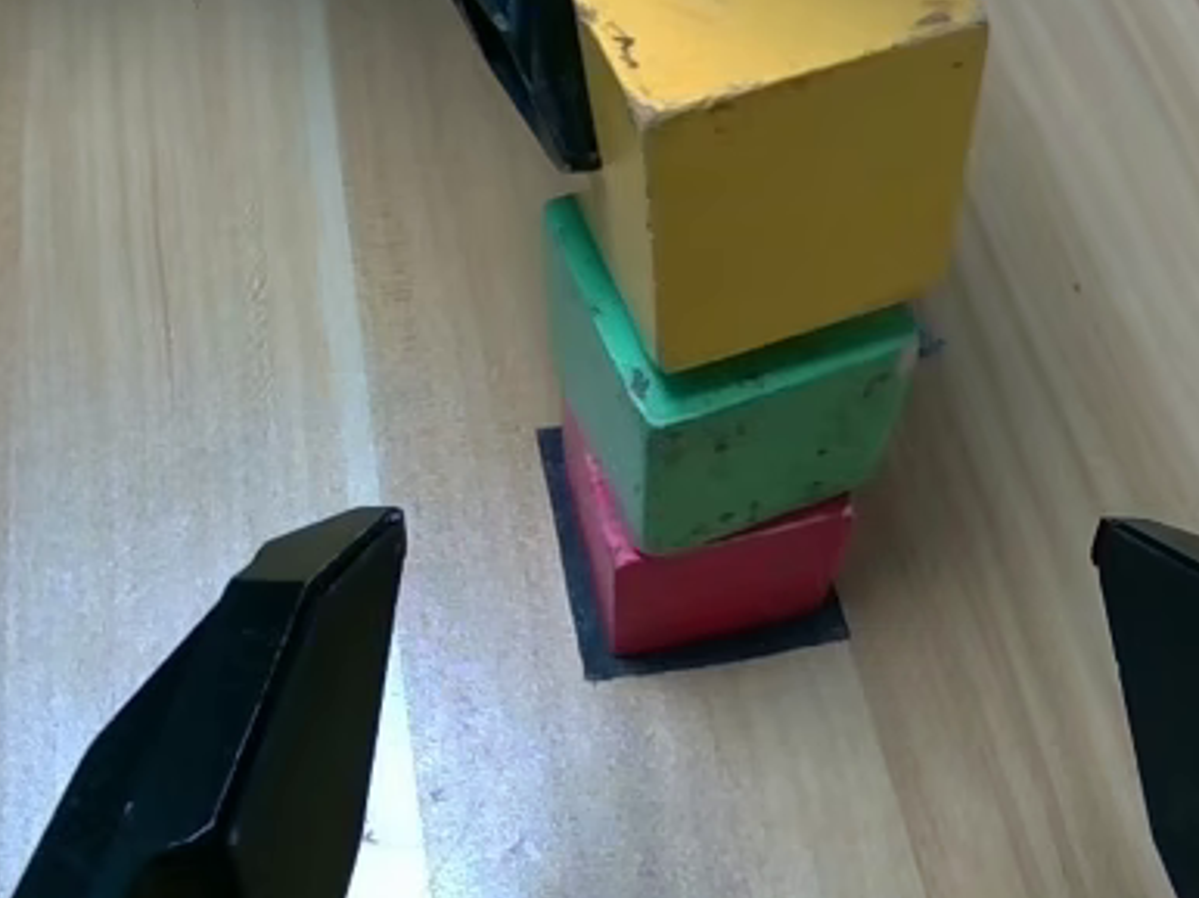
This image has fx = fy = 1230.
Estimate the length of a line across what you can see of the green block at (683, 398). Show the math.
True size ≈ 5.5 cm
Edges: (551, 353), (877, 464)
Size in pixels = √((877 - 551)² + (464 - 353)²) = 344 px
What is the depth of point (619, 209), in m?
0.15
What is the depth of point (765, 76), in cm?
12.8
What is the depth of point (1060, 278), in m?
0.28
